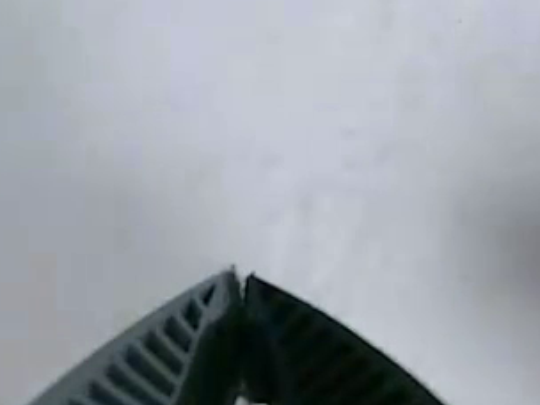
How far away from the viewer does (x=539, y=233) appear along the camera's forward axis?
0.187 metres

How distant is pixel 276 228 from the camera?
19.0 centimetres

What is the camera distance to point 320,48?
0.668 feet

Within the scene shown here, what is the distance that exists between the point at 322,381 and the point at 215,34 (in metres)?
0.120

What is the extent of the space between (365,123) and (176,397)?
11.1cm

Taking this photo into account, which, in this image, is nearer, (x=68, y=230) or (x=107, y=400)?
(x=107, y=400)

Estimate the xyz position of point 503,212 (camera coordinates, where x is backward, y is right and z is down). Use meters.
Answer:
(-0.189, 0.054, 0.002)

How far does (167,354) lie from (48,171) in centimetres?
10.1

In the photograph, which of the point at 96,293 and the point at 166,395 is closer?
the point at 166,395

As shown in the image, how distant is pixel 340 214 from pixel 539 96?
0.057 m

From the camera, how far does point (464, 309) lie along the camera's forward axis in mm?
183

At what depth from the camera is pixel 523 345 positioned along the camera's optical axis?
7.10 inches

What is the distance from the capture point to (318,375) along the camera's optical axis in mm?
110

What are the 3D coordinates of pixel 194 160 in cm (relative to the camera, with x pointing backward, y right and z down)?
(-19.6, -1.8, -1.0)

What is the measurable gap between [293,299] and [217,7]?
4.20 inches

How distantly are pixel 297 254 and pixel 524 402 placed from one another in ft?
0.189

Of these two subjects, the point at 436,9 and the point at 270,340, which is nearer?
the point at 270,340

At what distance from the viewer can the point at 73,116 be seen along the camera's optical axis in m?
0.202

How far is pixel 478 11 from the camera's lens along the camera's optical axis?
0.204 meters

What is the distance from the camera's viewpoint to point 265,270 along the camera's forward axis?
0.613 feet

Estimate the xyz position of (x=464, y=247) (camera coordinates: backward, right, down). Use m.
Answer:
(-0.187, 0.044, 0.010)
